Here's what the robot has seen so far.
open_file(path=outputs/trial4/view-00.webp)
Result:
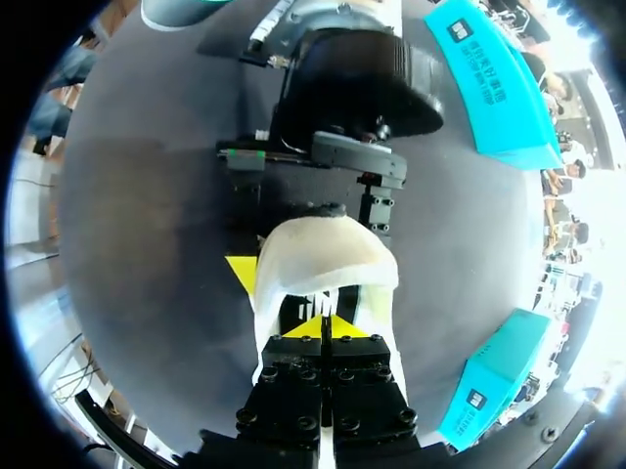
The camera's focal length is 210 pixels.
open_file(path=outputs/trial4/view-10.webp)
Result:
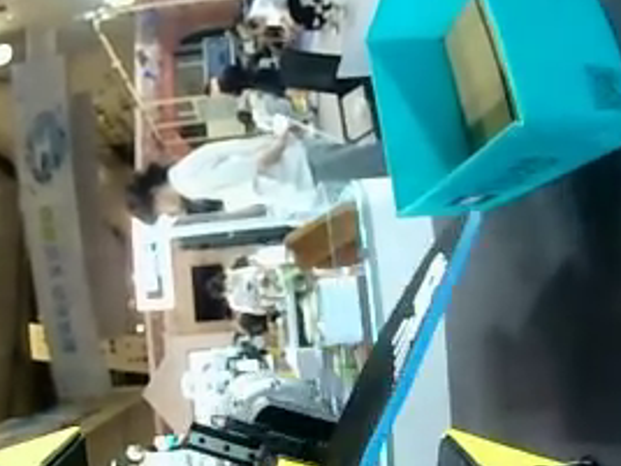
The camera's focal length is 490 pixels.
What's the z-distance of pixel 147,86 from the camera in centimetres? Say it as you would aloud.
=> six hundred nineteen centimetres
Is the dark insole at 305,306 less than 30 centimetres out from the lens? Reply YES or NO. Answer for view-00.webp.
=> YES
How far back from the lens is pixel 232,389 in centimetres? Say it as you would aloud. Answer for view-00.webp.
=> seventeen centimetres
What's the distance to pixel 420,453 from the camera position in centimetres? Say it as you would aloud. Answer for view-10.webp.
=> one hundred twenty-six centimetres
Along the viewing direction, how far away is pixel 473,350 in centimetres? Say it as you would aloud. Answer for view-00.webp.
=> thirty-two centimetres
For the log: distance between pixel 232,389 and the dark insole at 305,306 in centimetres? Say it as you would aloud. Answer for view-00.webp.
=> sixteen centimetres
